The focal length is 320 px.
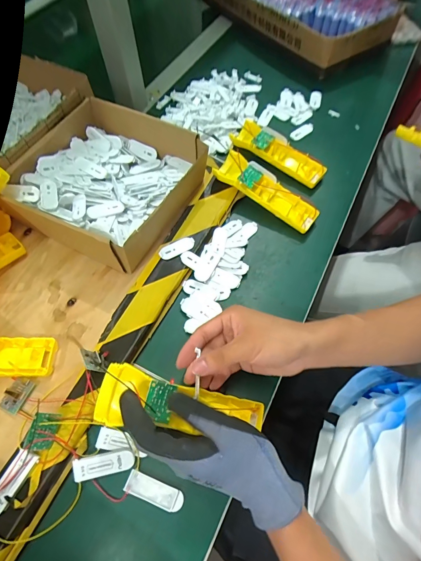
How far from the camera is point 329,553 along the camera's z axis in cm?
24.7

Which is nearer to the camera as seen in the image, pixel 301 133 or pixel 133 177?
pixel 133 177

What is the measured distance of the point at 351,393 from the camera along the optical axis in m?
0.433

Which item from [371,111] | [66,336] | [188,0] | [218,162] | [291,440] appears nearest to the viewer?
[66,336]

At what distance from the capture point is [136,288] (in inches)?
15.85

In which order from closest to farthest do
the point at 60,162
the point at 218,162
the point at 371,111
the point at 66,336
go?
the point at 66,336 < the point at 60,162 < the point at 218,162 < the point at 371,111

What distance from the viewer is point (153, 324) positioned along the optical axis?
379 mm

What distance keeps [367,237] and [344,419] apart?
1175mm

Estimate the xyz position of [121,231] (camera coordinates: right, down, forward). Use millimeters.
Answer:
(-113, -61, 406)

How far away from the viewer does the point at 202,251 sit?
438 millimetres

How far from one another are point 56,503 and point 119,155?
45.0cm

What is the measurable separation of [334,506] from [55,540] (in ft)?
0.934

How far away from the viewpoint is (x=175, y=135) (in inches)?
18.11

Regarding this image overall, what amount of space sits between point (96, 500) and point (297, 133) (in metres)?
0.607

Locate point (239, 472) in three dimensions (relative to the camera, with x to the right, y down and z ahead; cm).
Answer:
(2.4, 16.0, 25.3)

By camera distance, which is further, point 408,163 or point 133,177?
point 408,163

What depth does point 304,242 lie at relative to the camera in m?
0.455

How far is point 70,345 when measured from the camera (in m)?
0.364

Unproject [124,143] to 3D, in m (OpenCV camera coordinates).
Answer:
(-0.135, -0.213, 0.510)

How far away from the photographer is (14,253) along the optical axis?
416 mm

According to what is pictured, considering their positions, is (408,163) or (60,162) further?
(408,163)

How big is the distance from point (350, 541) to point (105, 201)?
0.493 m

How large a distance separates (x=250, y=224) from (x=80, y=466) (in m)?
0.365
